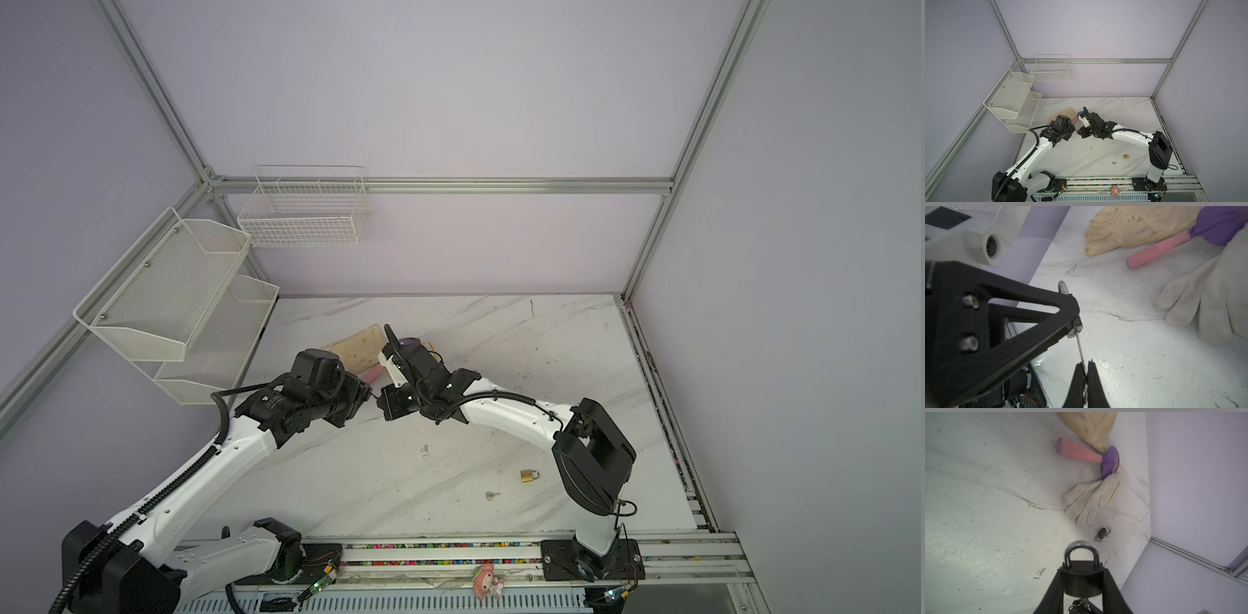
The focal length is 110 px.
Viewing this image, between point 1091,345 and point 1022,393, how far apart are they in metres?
0.25

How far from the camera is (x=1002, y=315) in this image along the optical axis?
4.02 inches

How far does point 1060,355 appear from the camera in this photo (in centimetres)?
30.3

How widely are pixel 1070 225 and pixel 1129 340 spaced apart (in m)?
0.40

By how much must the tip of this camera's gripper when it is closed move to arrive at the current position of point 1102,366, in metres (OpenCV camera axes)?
(0.038, 0.074, 0.144)

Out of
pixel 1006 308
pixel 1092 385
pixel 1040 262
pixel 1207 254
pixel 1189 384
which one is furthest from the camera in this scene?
pixel 1040 262

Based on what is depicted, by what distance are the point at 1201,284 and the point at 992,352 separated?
256 millimetres

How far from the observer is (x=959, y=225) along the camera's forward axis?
92mm

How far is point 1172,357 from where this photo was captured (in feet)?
0.60

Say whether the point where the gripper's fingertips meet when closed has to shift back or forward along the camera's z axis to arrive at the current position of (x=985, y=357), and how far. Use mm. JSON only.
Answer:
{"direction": "back", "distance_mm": 44}

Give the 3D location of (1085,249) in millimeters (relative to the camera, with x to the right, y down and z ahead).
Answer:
(3, -145, 321)

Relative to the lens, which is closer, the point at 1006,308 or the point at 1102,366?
the point at 1006,308

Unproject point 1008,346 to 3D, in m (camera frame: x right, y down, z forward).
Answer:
(-0.038, 0.020, 0.057)

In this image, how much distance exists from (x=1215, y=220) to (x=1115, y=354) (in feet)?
0.85

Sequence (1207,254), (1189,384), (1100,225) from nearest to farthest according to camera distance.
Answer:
(1189,384)
(1207,254)
(1100,225)

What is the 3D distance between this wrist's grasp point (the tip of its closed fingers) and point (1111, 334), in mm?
160

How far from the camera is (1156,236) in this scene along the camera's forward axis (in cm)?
22.8

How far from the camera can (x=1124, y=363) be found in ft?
0.72

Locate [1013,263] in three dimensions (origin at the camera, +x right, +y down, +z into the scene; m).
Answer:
(-0.272, -0.143, 0.434)

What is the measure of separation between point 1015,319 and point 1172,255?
10.80 inches

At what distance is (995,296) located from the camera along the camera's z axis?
7.5 cm

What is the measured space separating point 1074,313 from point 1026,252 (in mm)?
461

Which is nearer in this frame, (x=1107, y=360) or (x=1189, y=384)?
(x=1189, y=384)

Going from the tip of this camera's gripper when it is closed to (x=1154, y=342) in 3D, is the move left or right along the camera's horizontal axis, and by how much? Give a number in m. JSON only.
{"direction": "right", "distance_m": 0.125}

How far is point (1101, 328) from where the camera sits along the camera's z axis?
258 mm

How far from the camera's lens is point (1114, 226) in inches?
11.37

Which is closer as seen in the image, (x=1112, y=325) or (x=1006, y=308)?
(x=1006, y=308)
